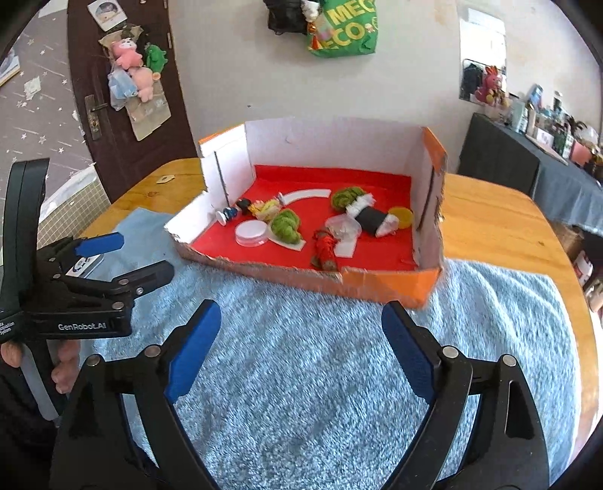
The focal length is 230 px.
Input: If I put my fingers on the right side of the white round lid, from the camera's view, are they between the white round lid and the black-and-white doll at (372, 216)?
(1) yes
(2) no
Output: 1
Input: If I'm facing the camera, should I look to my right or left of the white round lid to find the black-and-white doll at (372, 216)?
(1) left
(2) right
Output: 1
